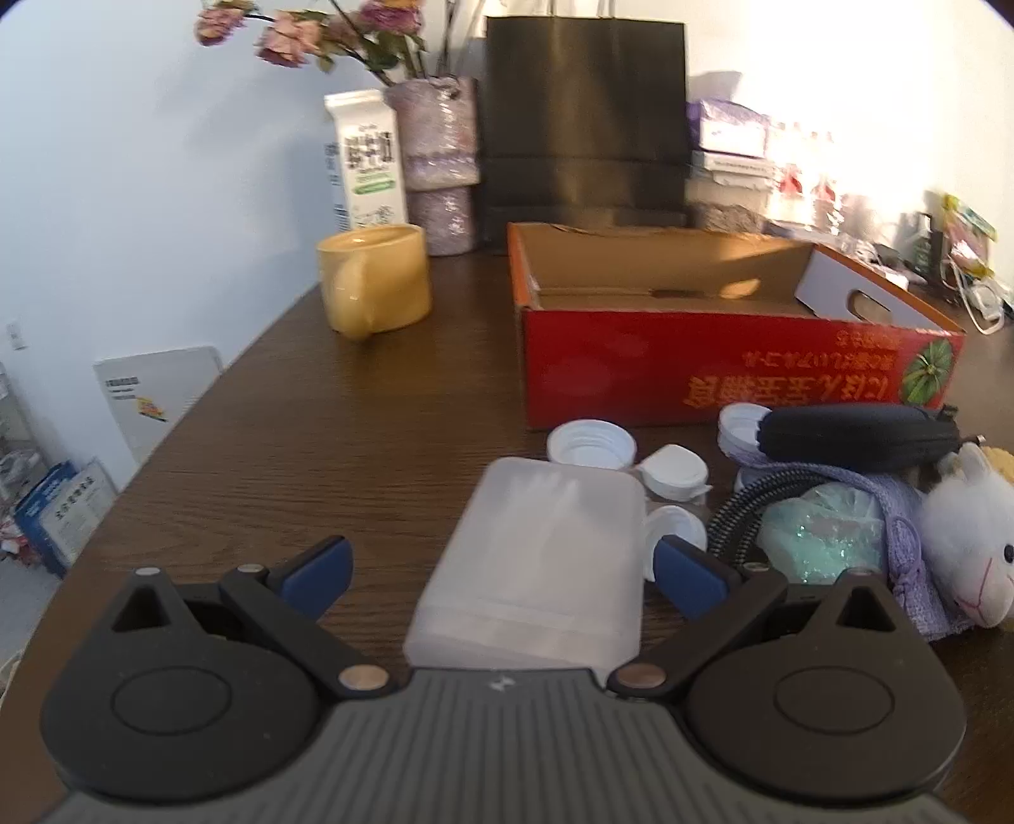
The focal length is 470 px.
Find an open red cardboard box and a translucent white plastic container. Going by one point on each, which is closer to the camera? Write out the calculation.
Open red cardboard box: at (698, 374), depth ≈ 23.3 cm
Translucent white plastic container: at (545, 552), depth ≈ 14.0 cm
Comparison: 14.0 < 23.3
Answer: translucent white plastic container
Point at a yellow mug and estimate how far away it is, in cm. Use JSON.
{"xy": [374, 286], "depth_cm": 35.9}
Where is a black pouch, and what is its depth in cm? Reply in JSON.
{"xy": [856, 438], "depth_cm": 15.0}
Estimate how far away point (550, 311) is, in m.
0.215
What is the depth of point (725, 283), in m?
0.428
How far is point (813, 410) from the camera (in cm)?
16.3
